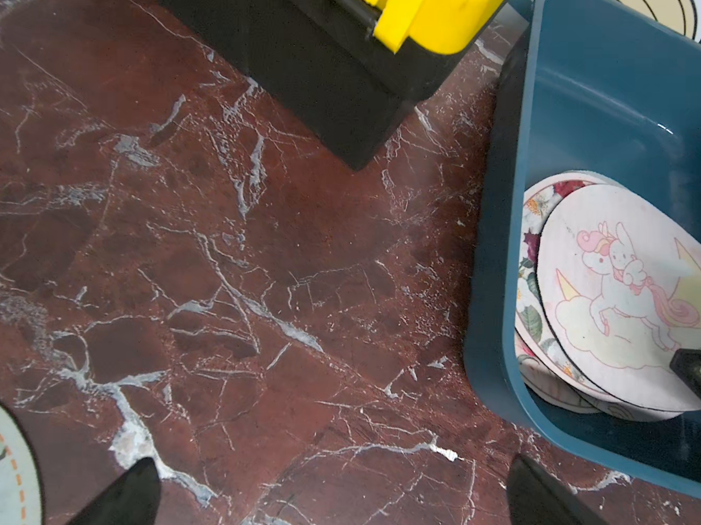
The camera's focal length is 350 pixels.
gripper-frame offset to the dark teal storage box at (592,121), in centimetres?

right by 26.5 centimeters, up by 5.4 centimeters, forward by 32.1 centimeters

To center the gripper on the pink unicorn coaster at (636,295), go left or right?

right

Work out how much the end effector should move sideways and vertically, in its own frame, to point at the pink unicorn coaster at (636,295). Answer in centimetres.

right by 24.8 centimeters, down by 5.8 centimeters

